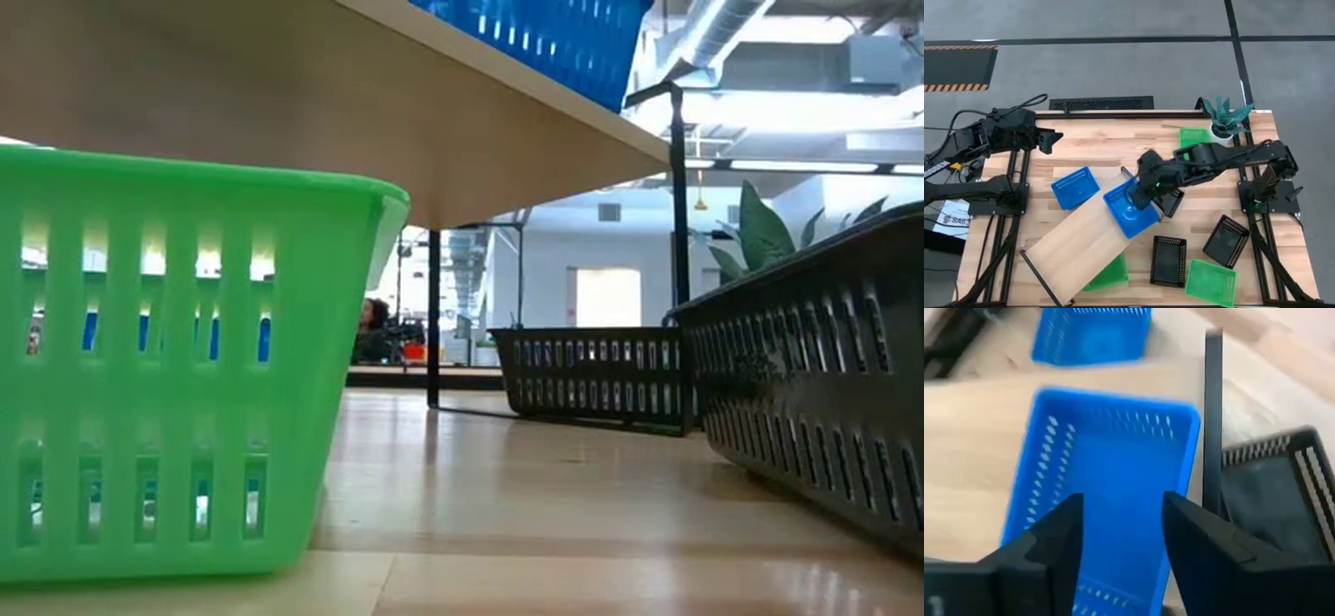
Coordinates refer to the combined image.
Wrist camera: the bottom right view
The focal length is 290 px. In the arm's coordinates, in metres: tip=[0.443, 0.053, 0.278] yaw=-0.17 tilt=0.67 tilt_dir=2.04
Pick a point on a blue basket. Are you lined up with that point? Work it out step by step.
Blue basket: pixel (1101, 480)
Where the gripper would land, going straight down: (1202, 504)
Offset right in the image ≈ -0.063 m
Offset up in the image ≈ 0.020 m
Image right, in the arm's axes = (cos(yaw), sin(yaw)) = (cos(-0.17), sin(-0.17)) = (0.986, -0.169)
Image up, in the arm's axes = (-sin(yaw), cos(yaw)) = (0.169, 0.986)
Move = offset right · image right + offset up · image up = -0.063 · (0.986, -0.169) + 0.020 · (0.169, 0.986) = (-0.059, 0.030) m
Goal = tip + move = (0.443, 0.053) + (-0.059, 0.030) = (0.384, 0.083) m
Distance to move = √((-0.059)² + 0.030²) = 0.066 m
Lined up (within 0.02 m)? 0.066 ≥ 0.02, so no
